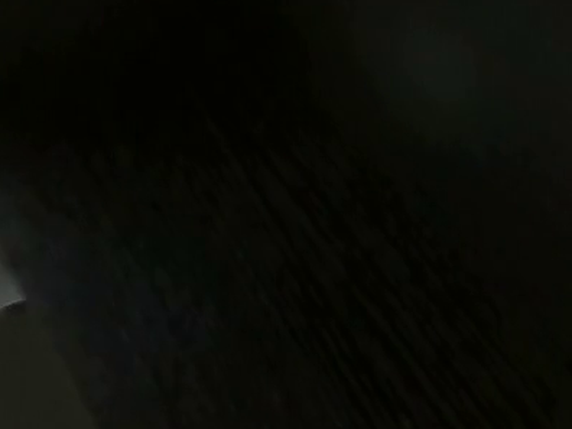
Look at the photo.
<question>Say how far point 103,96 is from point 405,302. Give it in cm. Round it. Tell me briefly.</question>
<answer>Approximately 19 centimeters.</answer>
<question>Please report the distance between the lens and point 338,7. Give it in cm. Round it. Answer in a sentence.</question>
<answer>The camera is 46 centimeters from point 338,7.</answer>
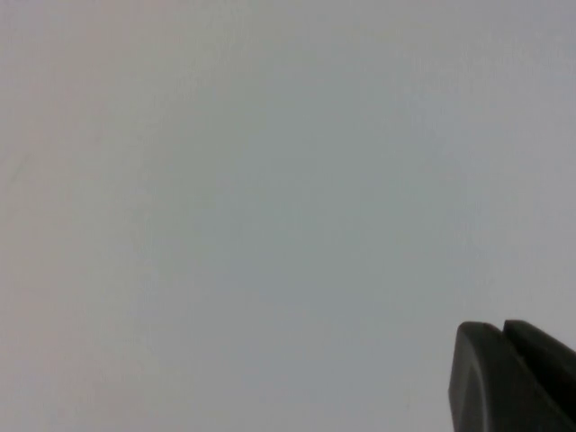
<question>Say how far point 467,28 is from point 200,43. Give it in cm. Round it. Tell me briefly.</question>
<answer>Approximately 17 centimeters.</answer>
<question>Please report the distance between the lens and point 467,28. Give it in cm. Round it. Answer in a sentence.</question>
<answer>The camera is 34 centimeters from point 467,28.</answer>
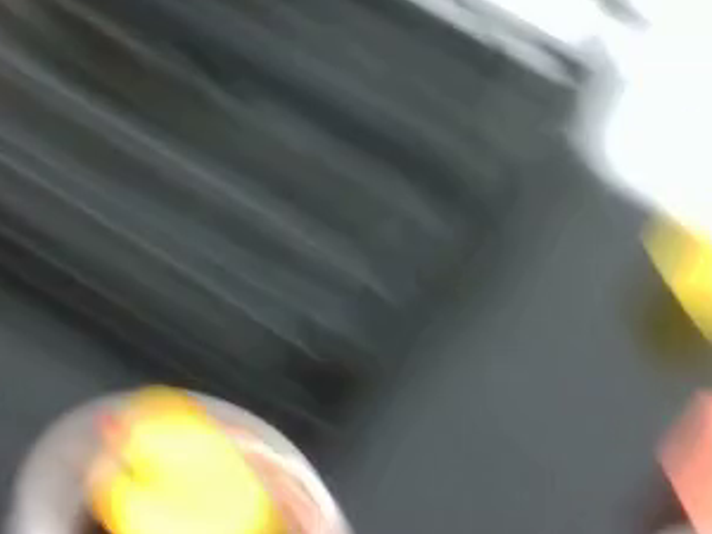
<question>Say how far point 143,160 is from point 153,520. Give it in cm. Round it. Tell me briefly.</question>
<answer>Approximately 19 centimeters.</answer>
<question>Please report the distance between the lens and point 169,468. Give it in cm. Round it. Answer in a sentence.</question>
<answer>The camera is 48 centimeters from point 169,468.</answer>
